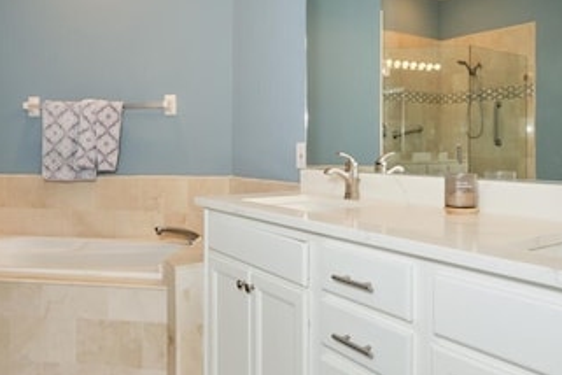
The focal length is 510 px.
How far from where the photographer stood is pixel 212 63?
267cm

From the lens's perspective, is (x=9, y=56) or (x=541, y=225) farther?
(x=9, y=56)

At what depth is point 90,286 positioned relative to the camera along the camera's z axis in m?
2.03

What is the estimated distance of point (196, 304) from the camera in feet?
6.38

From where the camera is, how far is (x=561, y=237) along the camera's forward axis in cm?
115

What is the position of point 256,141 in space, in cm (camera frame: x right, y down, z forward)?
(-12, -24, 248)

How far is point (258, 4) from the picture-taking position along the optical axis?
94.3 inches

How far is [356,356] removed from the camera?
48.4 inches

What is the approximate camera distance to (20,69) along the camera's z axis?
2.89 meters

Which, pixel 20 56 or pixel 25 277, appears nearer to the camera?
pixel 25 277

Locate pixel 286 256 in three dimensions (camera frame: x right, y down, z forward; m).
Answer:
(0.02, 0.18, 1.43)

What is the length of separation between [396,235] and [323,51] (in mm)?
1191

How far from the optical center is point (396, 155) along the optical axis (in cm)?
181

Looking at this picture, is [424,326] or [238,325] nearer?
[424,326]

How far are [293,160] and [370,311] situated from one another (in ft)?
3.75

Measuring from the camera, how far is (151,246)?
108 inches

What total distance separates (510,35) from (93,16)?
7.38 ft

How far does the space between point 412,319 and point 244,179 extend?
1.60 meters

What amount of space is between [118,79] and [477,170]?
6.68 ft

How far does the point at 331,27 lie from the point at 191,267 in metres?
1.09

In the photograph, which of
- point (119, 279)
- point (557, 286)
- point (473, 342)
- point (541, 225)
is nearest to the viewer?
point (557, 286)

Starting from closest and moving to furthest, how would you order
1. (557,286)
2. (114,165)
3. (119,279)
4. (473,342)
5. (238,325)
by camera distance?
(557,286) → (473,342) → (238,325) → (119,279) → (114,165)

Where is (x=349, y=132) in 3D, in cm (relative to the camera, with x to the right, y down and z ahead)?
(27, -22, 199)
